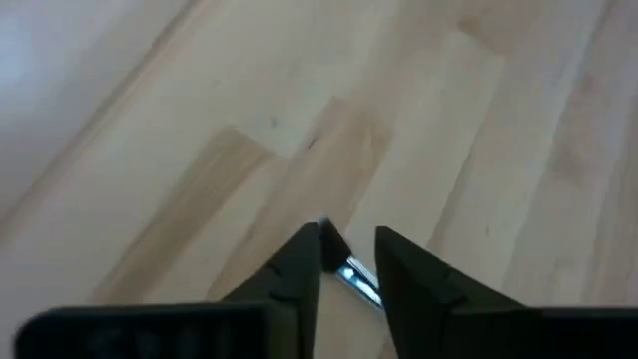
**Within 3 cm, is the end effector aimed at the ferrule seen at (356,279)?**
No.

